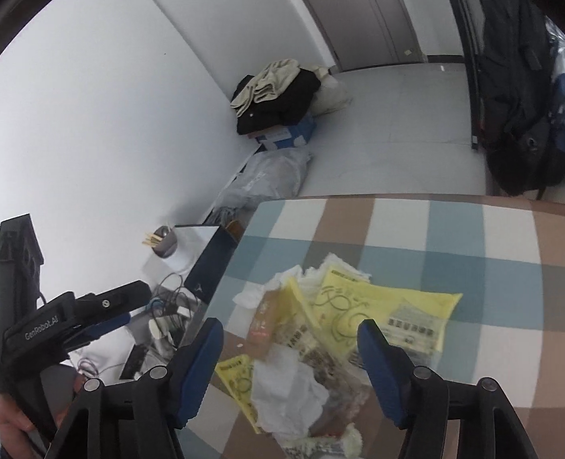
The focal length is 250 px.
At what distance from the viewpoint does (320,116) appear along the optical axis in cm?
153.1

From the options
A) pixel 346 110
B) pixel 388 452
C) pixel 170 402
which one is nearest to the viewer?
pixel 170 402

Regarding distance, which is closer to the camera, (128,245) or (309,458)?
(309,458)

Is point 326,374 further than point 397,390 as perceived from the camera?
Yes

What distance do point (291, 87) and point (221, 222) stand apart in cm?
72.4

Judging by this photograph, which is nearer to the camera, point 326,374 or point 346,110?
point 326,374

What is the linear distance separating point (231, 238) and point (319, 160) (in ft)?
1.98

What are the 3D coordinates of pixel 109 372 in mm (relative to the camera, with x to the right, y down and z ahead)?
(-772, 589, 749)

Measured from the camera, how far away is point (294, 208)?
0.33 meters

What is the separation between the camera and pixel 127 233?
875 millimetres

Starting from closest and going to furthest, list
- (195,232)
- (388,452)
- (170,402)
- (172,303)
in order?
1. (170,402)
2. (388,452)
3. (172,303)
4. (195,232)

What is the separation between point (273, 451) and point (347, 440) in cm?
7.5

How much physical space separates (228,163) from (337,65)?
173.6 centimetres

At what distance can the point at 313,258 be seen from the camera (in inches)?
10.48

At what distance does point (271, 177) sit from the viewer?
3.286 feet

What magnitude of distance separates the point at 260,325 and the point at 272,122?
3.665 ft

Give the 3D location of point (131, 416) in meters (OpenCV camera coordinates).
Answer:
(-0.051, 0.059, 0.052)

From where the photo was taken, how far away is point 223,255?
0.83 metres

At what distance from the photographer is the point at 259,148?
142.2cm

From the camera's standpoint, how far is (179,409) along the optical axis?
0.06 metres

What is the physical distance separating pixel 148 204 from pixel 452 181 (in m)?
1.20

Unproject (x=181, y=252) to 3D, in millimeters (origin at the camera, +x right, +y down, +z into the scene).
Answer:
(-374, 80, 862)

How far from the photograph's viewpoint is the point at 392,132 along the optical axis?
1.08 meters
